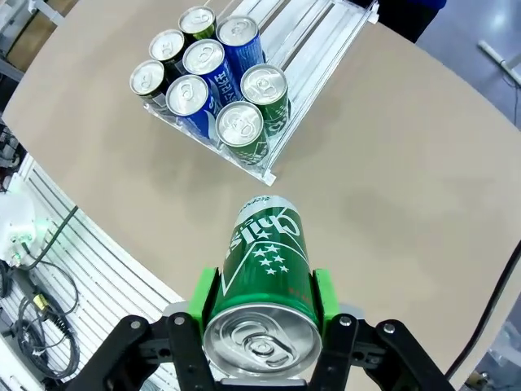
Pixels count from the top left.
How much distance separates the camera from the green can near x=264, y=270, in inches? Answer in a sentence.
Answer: The green can near x=264, y=270 sits 4.8 inches from the camera.
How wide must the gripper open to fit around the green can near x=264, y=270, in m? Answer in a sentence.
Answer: The span of the green can near x=264, y=270 from edge to edge is 0.042 meters.
